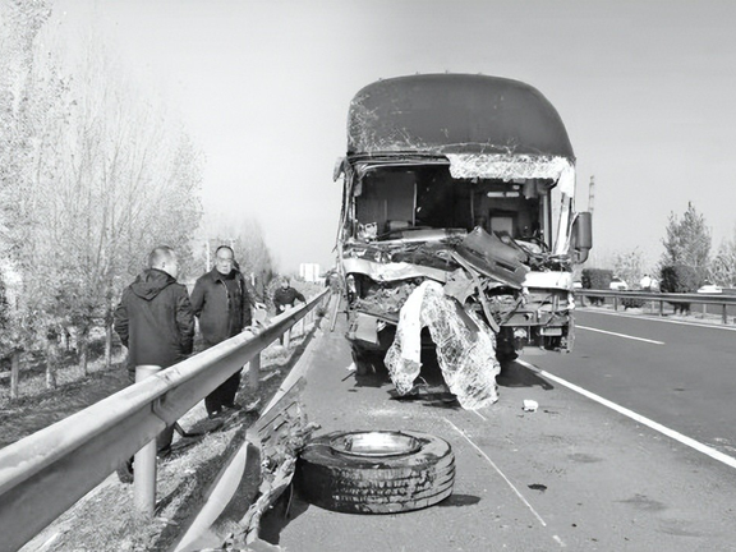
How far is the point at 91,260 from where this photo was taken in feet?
53.7

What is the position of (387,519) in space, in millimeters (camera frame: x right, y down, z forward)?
(115, 1405, 4141)

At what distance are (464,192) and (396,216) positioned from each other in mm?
908

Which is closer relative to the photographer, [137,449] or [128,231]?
[137,449]

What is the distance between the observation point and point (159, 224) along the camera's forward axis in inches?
745

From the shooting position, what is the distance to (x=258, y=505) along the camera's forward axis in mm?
3737

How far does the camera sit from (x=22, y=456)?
1845 millimetres

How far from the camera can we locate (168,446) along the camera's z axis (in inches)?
226

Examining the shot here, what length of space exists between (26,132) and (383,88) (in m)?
7.03

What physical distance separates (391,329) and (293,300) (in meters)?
9.31

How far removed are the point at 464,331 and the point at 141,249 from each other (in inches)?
489

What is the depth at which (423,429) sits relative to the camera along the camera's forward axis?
21.7ft

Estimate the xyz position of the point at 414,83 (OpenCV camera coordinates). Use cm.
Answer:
(60, -249, 928)

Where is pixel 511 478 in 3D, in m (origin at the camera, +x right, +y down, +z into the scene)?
(1.00, 1.40, 4.97)

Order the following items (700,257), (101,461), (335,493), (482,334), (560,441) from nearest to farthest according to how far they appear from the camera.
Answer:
1. (101,461)
2. (335,493)
3. (560,441)
4. (482,334)
5. (700,257)

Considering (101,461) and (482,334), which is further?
(482,334)

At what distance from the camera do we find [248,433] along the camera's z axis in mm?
4093

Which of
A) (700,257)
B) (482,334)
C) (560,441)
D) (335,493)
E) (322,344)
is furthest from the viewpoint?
(700,257)

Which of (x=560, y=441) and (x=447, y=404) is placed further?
(x=447, y=404)

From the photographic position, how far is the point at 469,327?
787 centimetres

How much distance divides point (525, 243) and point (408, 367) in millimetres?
2528

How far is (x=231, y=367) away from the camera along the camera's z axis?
5408mm

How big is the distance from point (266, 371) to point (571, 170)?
20.5ft
